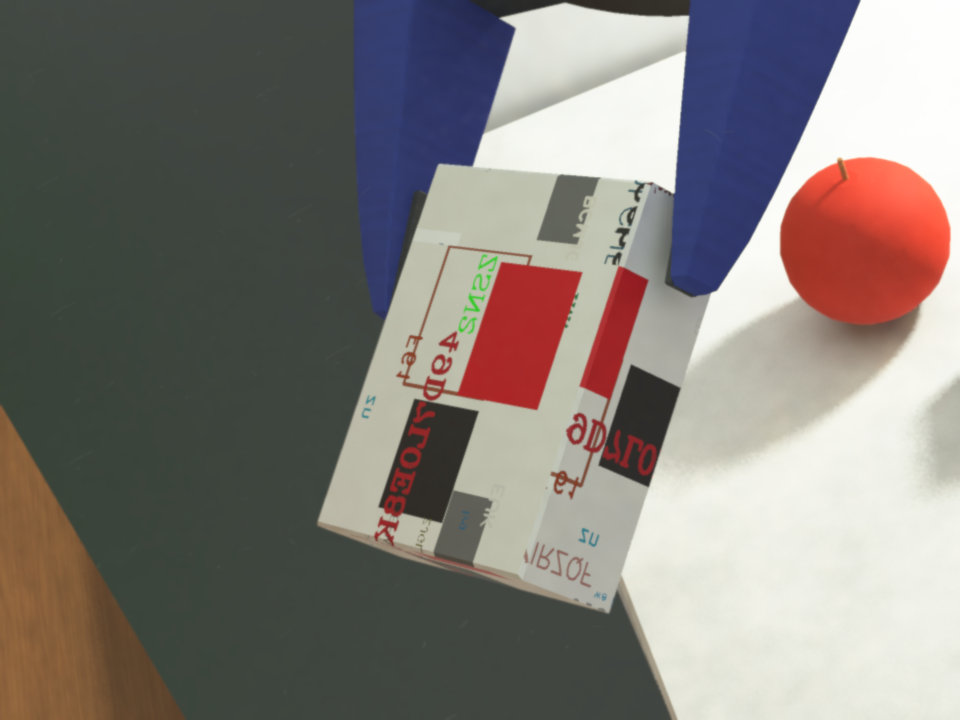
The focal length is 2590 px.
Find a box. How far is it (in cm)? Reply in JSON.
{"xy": [521, 383], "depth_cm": 50.6}
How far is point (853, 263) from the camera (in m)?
1.023
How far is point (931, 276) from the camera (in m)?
1.034
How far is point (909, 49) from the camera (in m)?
1.208
